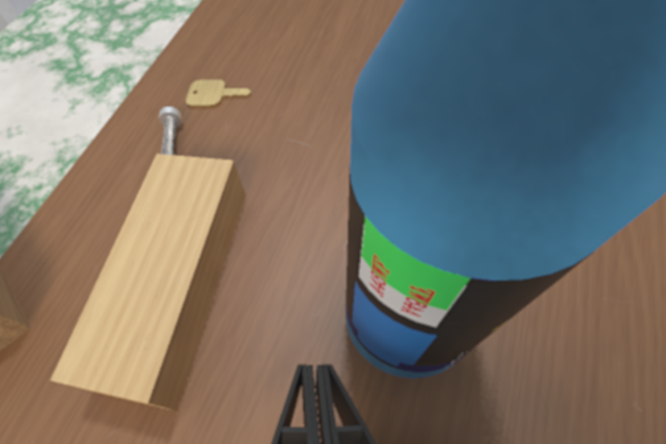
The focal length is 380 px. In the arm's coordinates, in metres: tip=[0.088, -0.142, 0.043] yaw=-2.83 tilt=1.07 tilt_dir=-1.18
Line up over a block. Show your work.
Block: at (157, 284)
Going straight down, the gripper lands at: (321, 397)
Gap right in the picture ≈ -0.074 m
Gap up in the picture ≈ 0.050 m
Picture right, in the arm's axes = (cos(yaw), sin(yaw)) = (cos(-2.83), sin(-2.83)) = (-0.952, -0.307)
Picture up, in the arm's axes = (-sin(yaw), cos(yaw)) = (0.307, -0.952)
Move = gap right * picture right + gap up * picture up = -0.074 * (-0.952, -0.307) + 0.050 * (0.307, -0.952) = (0.086, -0.025) m
Target = tip + move = (0.088, -0.142) + (0.086, -0.025) = (0.174, -0.167) m
Distance to move = sqrt(0.086^2 + (-0.025)^2) = 0.090 m
Already lined up (within 0.02 m)? 0.090 >= 0.02, so no
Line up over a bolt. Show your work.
Bolt: at (171, 124)
Going straight down, the gripper lands at: (321, 397)
Gap right in the picture ≈ -0.095 m
Gap up in the picture ≈ 0.183 m
Picture right, in the arm's axes = (cos(yaw), sin(yaw)) = (cos(-2.83), sin(-2.83)) = (-0.952, -0.307)
Picture up, in the arm's axes = (-sin(yaw), cos(yaw)) = (0.307, -0.952)
Move = gap right * picture right + gap up * picture up = -0.095 * (-0.952, -0.307) + 0.183 * (0.307, -0.952) = (0.147, -0.145) m
Target = tip + move = (0.088, -0.142) + (0.147, -0.145) = (0.235, -0.287) m
Distance to move = sqrt(0.147^2 + (-0.145)^2) = 0.206 m
Already lined up (within 0.02 m)? 0.206 >= 0.02, so no
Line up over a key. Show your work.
Key: at (212, 94)
Going straight down, the gripper lands at: (321, 397)
Gap right in the picture ≈ -0.071 m
Gap up in the picture ≈ 0.218 m
Picture right, in the arm's axes = (cos(yaw), sin(yaw)) = (cos(-2.83), sin(-2.83)) = (-0.952, -0.307)
Picture up, in the arm's axes = (-sin(yaw), cos(yaw)) = (0.307, -0.952)
Move = gap right * picture right + gap up * picture up = -0.071 * (-0.952, -0.307) + 0.218 * (0.307, -0.952) = (0.135, -0.186) m
Target = tip + move = (0.088, -0.142) + (0.135, -0.186) = (0.223, -0.328) m
Distance to move = sqrt(0.135^2 + (-0.186)^2) = 0.230 m
Already lined up (within 0.02 m)? 0.230 >= 0.02, so no
